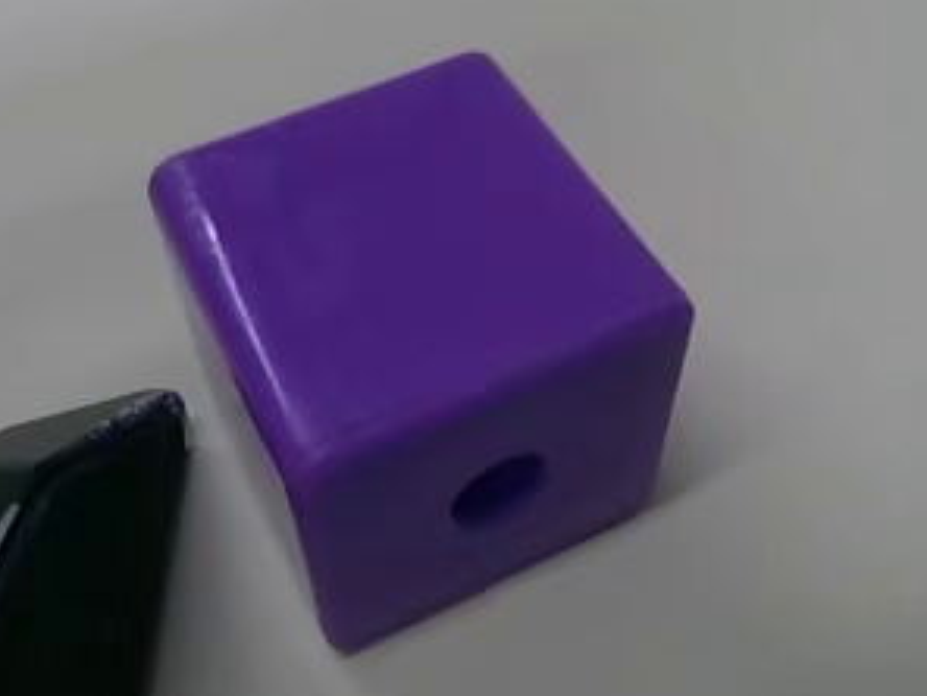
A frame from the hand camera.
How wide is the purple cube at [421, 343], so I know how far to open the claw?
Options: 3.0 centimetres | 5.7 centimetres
3.0 centimetres
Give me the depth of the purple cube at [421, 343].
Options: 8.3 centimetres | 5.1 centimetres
8.3 centimetres
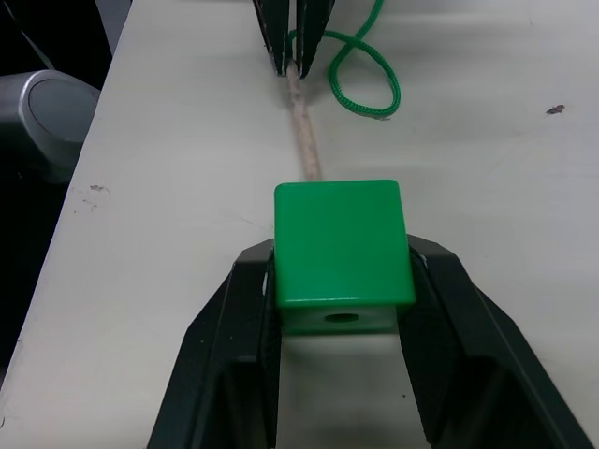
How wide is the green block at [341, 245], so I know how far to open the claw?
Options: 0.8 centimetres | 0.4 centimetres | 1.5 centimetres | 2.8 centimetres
2.8 centimetres
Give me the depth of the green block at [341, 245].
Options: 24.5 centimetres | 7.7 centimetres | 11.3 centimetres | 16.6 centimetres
7.7 centimetres
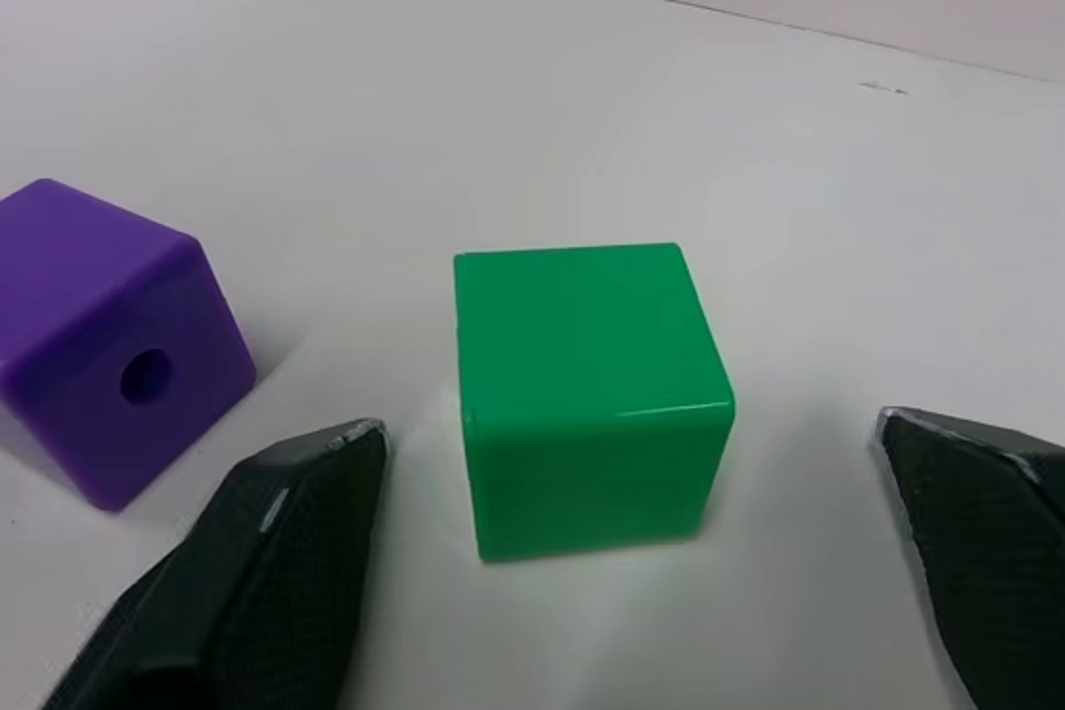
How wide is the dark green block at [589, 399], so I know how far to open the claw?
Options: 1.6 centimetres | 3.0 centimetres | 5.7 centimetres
3.0 centimetres
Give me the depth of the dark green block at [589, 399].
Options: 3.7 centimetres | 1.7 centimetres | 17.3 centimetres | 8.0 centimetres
8.0 centimetres
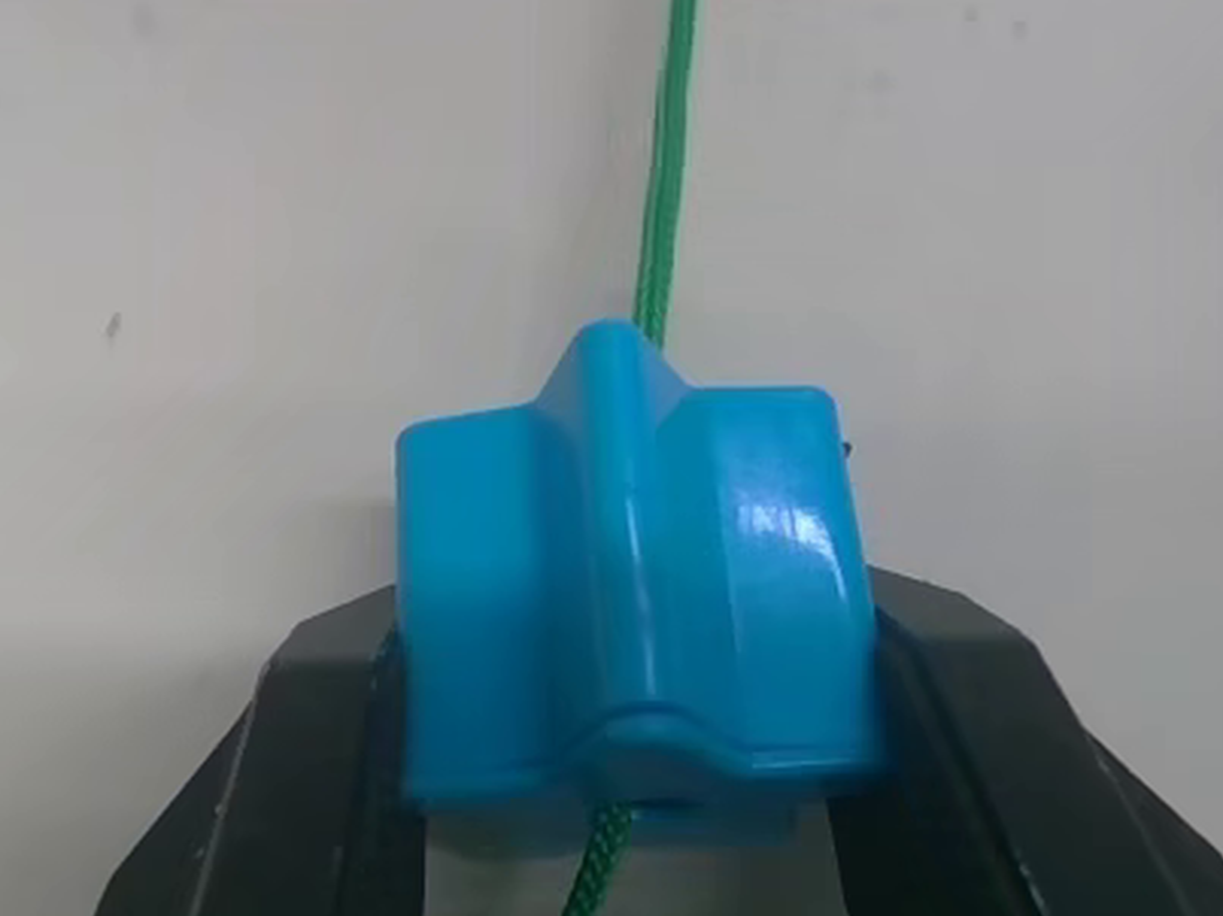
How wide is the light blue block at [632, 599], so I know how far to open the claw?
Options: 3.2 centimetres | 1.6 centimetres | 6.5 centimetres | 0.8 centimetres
3.2 centimetres
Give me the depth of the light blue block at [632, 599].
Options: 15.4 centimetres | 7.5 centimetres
7.5 centimetres
